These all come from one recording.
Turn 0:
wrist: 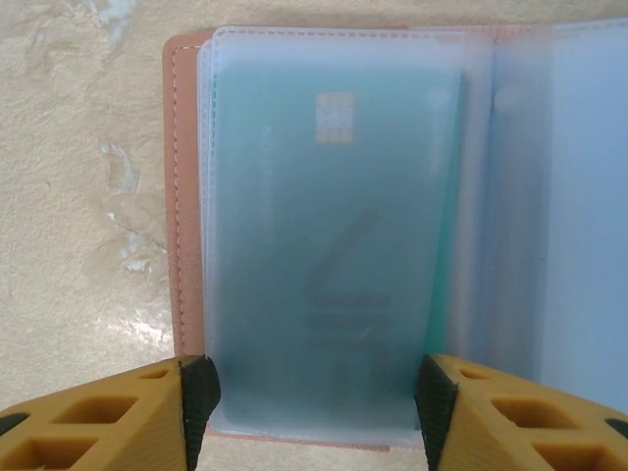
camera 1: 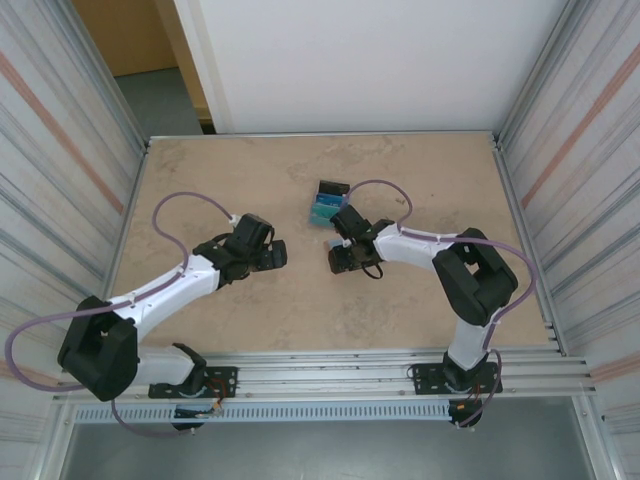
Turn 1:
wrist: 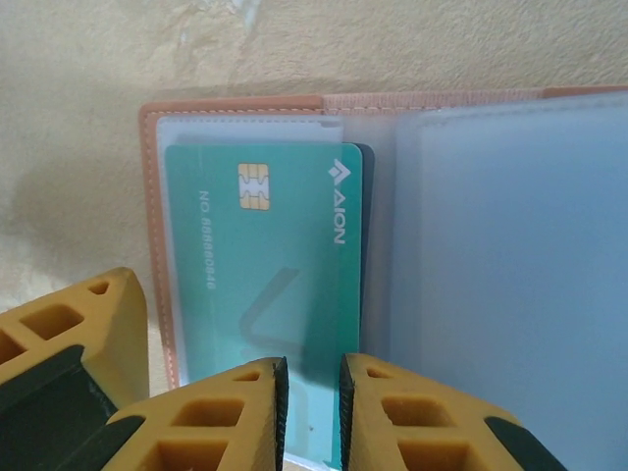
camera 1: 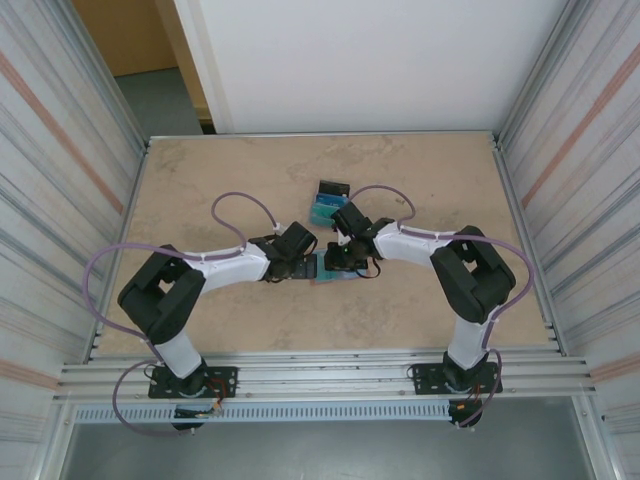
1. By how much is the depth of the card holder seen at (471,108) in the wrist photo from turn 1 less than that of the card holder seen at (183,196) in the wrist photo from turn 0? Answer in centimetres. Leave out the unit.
2.1
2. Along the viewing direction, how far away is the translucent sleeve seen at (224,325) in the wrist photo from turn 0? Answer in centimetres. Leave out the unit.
9.4
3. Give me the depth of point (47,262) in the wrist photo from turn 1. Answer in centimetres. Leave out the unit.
15.5
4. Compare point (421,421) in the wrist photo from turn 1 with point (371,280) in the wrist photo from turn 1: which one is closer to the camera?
point (421,421) in the wrist photo from turn 1
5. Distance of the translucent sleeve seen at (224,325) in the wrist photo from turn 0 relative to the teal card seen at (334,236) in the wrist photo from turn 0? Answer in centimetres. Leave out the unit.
3.5
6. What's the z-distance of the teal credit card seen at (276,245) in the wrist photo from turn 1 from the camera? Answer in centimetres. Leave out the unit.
9.6
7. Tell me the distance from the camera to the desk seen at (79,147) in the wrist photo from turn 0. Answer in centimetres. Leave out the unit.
10.5
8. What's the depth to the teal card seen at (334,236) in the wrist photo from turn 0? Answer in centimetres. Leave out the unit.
8.9
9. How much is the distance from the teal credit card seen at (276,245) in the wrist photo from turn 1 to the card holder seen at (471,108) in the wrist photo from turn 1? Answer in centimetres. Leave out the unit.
5.4
